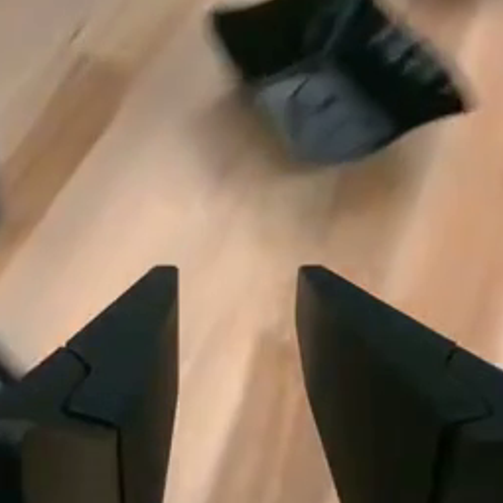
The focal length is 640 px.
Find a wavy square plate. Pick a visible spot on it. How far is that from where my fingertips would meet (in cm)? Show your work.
Where the fingertips would meet: pixel (242, 299), depth ≈ 11.0 cm
Wavy square plate: pixel (338, 70), depth ≈ 29.5 cm
Ahead = object depth − fingertip depth = 29.5 − 11.0 = 18.5 cm
Right of the fingertips ≈ 6.1 cm
Down from the fingertips ≈ -7.3 cm
Distance = √(ahead² + right² + down²) = √(18.5² + 6.1² + (-7.3)²) = 20.8 cm
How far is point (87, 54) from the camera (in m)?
0.289
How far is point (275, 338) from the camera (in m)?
0.225
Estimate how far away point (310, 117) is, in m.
0.280
